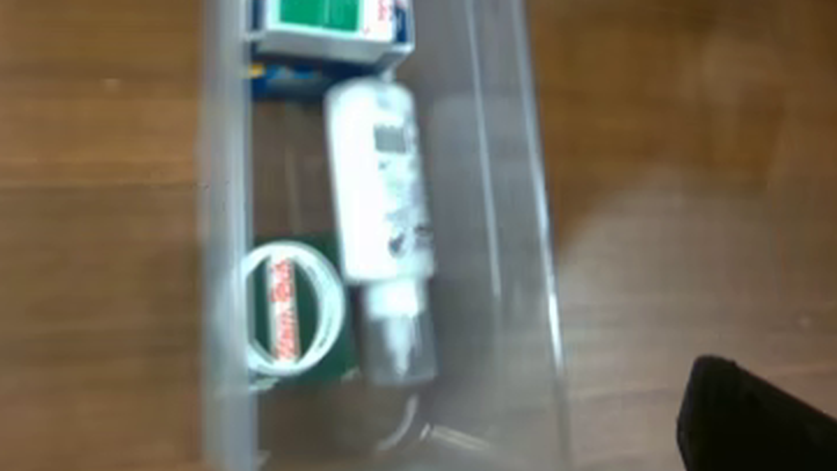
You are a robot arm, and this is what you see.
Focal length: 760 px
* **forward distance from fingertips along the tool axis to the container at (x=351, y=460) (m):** 0.179
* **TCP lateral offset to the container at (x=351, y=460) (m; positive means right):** +0.013
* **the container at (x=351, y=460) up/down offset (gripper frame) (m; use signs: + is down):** +0.226
